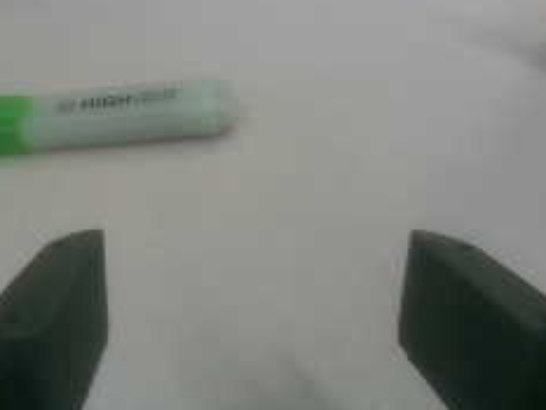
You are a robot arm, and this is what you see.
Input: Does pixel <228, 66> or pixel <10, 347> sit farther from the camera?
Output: Pixel <228, 66>.
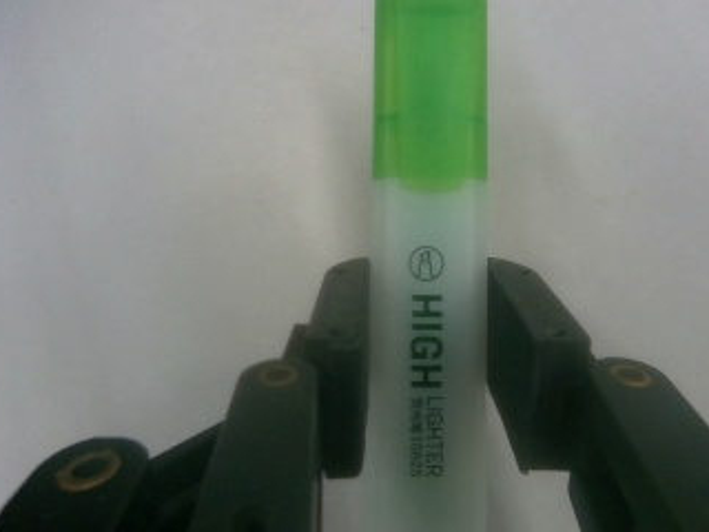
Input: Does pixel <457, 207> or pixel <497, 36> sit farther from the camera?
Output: Pixel <497, 36>.
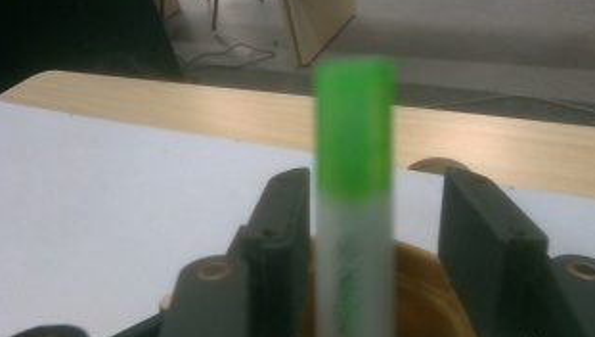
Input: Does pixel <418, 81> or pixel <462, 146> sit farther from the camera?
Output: Pixel <418, 81>.
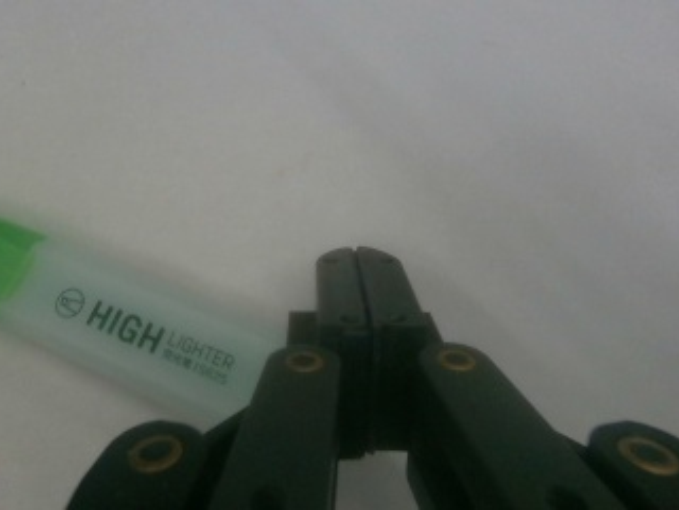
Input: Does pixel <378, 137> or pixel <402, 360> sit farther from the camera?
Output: Pixel <378, 137>.
